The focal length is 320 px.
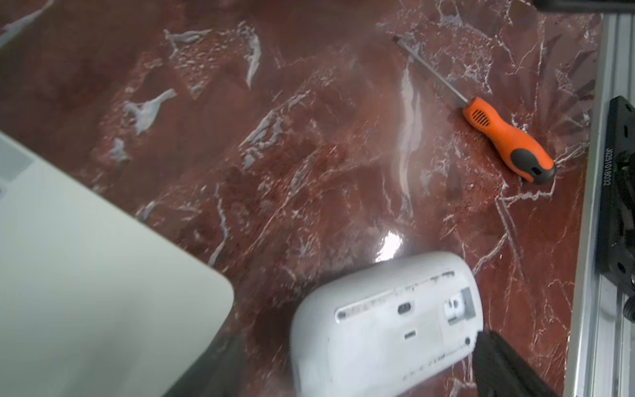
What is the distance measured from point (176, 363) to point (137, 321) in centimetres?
2.2

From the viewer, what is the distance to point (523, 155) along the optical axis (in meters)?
0.223

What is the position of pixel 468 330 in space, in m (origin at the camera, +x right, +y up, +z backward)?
(0.083, -0.067, -0.175)

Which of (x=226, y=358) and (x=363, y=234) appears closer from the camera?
(x=226, y=358)

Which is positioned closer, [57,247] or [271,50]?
[57,247]

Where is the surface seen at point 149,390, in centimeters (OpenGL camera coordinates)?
(-6.3, -6.8, -14.1)

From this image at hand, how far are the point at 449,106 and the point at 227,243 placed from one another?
0.182 m

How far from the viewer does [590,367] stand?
0.756 feet

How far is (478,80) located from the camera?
25.2 centimetres

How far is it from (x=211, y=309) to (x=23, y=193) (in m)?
0.082

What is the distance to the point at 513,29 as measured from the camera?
0.284 m

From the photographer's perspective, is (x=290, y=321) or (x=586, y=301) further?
(x=586, y=301)

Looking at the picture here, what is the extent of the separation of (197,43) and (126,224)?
9.6 cm

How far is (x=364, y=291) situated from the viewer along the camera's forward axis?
0.159 m

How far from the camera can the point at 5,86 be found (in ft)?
0.488

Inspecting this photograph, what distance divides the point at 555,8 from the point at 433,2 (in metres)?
0.232

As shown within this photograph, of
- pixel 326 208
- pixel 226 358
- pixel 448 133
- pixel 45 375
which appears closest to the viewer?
pixel 226 358

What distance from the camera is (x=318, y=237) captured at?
0.182m

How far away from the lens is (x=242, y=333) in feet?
0.535

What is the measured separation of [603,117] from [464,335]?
1.008ft

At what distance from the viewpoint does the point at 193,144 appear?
0.170 metres

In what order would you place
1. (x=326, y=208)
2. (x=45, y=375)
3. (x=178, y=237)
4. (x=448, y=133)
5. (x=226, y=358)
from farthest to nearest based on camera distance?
(x=448, y=133)
(x=326, y=208)
(x=178, y=237)
(x=45, y=375)
(x=226, y=358)

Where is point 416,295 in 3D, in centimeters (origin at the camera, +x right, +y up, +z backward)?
(5.2, -4.6, -16.6)
